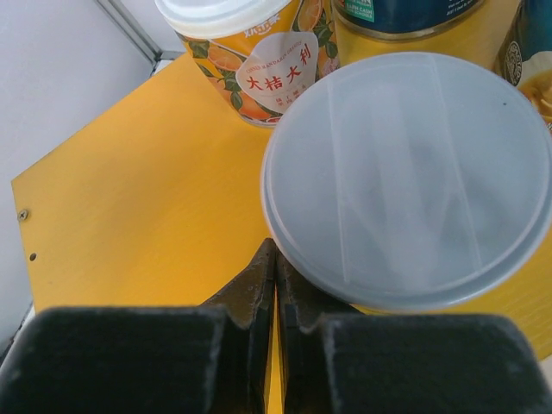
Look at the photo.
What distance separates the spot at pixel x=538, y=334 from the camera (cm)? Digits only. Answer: 11.7
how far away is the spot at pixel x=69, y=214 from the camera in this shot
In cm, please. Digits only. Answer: 20.4
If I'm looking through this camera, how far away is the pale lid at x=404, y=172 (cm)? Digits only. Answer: 8.7
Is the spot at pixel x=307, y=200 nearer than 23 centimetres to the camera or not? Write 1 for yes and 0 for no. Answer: 1
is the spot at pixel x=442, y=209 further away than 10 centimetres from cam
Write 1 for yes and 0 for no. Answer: 0
